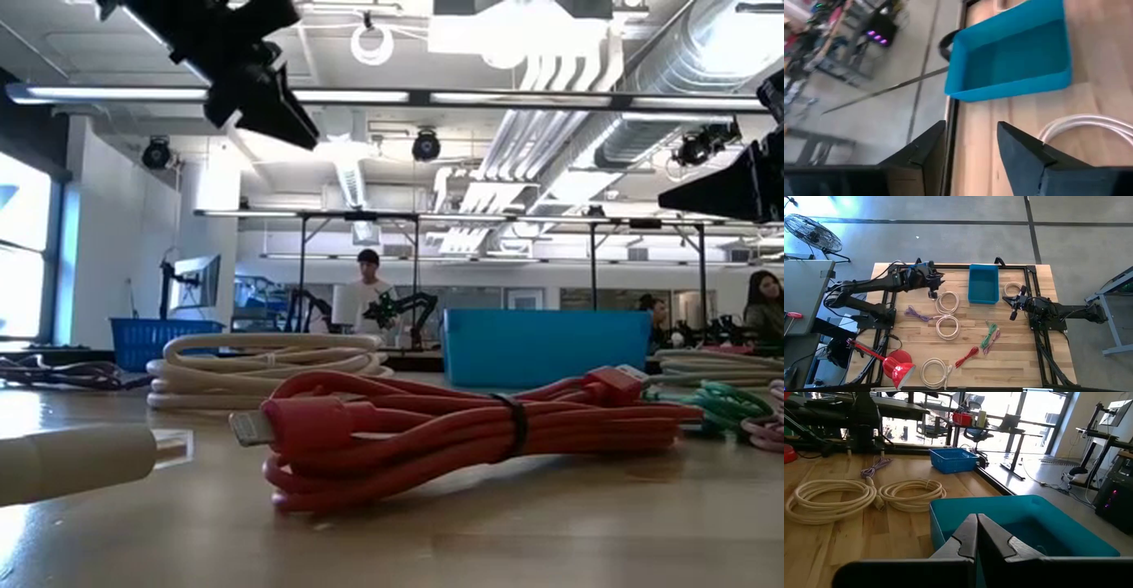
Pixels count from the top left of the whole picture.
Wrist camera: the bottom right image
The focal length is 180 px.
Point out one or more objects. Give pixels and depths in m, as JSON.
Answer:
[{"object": "bin", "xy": [1030, 527], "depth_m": 0.384}]

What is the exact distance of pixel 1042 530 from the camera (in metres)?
0.376

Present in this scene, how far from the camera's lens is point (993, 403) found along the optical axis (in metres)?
3.605

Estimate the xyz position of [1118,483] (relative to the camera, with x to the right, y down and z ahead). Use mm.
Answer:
(1983, -94, 2196)

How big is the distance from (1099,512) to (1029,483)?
1.044 metres

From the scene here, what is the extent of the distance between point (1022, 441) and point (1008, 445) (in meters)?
0.852

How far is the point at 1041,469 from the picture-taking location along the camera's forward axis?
377.6 cm

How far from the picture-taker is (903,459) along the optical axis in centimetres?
65.5

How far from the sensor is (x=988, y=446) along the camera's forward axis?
383.8 centimetres

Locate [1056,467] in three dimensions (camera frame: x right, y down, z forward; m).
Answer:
(2.234, -0.549, 4.131)

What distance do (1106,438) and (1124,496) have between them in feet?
3.442

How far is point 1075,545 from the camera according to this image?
0.315 meters

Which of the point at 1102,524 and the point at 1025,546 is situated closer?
the point at 1025,546

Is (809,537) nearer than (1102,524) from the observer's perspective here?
Yes

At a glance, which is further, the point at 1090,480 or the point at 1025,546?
the point at 1090,480

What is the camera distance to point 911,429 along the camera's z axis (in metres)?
3.214

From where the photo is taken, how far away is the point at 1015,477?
3190 mm

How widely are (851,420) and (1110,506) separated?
2885mm
